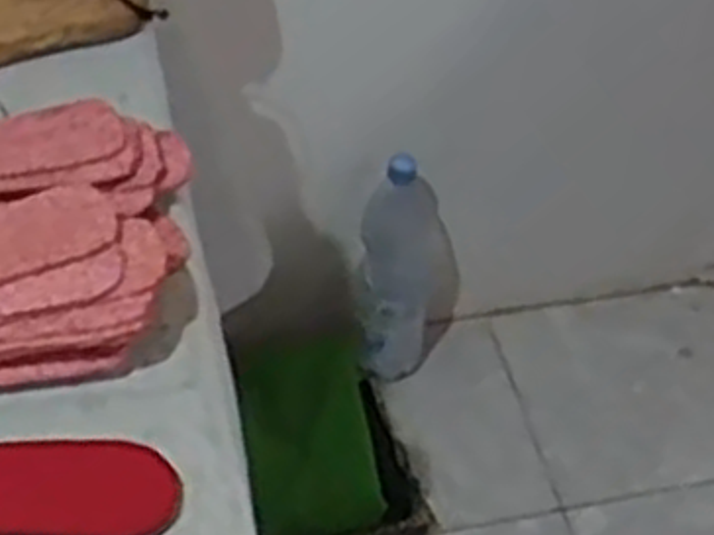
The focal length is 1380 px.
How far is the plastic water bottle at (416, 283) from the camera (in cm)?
169.0
